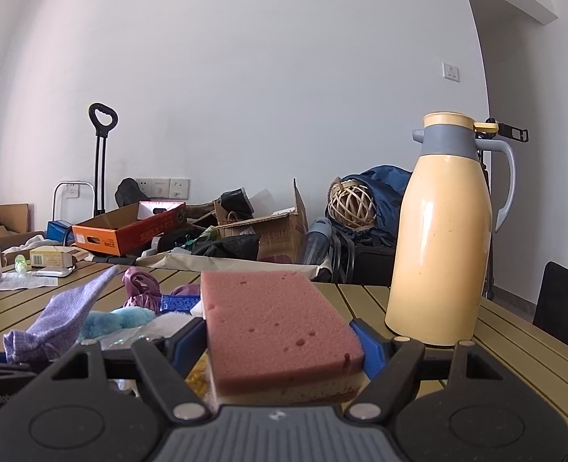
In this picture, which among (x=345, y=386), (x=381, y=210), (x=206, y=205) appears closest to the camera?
(x=345, y=386)

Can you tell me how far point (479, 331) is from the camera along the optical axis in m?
0.379

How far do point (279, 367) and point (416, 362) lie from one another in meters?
0.049

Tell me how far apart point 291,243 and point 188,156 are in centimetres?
66.8

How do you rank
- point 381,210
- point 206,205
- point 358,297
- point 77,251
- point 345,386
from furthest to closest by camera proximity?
1. point 206,205
2. point 381,210
3. point 77,251
4. point 358,297
5. point 345,386

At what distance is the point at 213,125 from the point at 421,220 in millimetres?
1048

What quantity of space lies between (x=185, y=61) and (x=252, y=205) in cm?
76.9

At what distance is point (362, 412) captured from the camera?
0.054m

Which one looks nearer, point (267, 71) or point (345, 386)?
point (345, 386)

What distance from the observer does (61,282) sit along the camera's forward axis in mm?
475

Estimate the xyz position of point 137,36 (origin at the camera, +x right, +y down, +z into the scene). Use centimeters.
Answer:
(-72.1, -99.2, 113.3)

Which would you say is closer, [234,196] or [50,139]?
[234,196]

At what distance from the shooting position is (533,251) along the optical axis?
166.8 cm

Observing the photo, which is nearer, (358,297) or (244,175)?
(358,297)

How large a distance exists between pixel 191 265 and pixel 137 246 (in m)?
0.209

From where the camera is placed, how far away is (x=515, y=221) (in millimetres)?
1643

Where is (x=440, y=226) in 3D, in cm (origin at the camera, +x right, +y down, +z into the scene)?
(19.3, -0.8, 33.5)

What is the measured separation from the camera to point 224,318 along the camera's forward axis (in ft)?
0.419

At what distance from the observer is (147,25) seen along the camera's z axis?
1126 millimetres

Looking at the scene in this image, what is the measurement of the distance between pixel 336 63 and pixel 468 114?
681mm

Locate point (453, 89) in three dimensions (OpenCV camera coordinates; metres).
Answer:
(0.818, -0.702, 1.170)

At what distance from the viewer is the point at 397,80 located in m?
1.168

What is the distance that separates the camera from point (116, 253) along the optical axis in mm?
707
